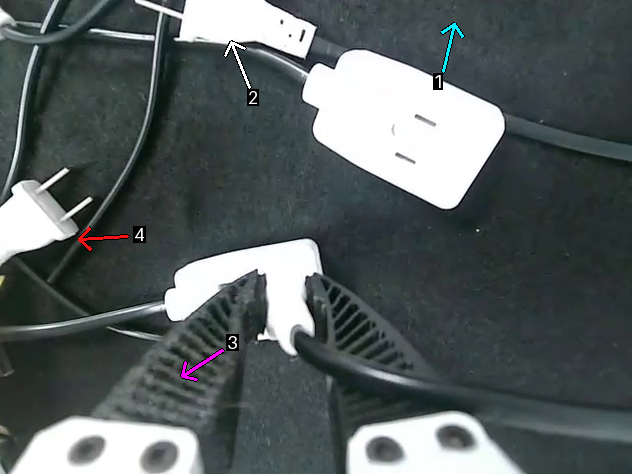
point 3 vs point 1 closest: point 3
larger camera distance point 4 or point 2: point 4
